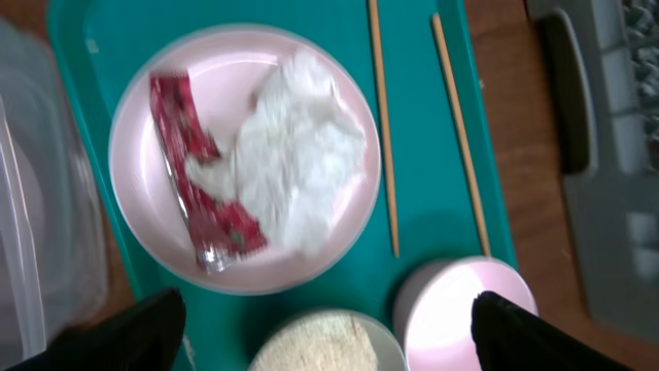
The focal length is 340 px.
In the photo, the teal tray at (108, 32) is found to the left of the gripper.
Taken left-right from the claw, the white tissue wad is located 3.2 cm to the left.
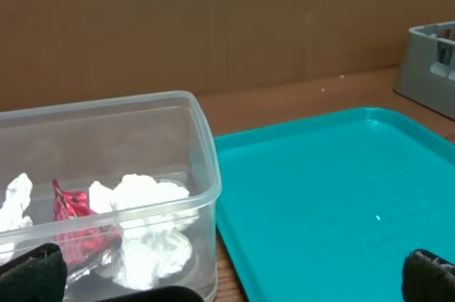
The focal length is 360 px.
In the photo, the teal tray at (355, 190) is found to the right of the gripper.
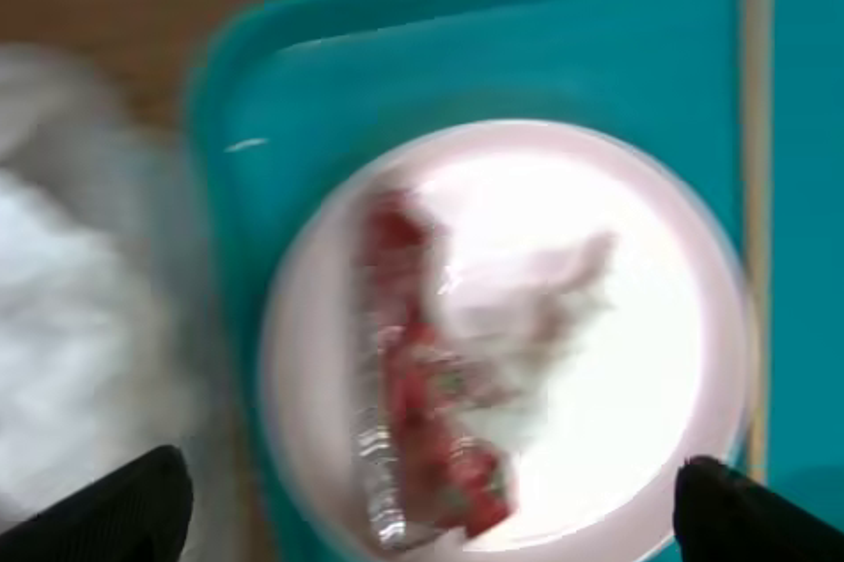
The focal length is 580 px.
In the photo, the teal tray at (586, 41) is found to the right of the gripper.
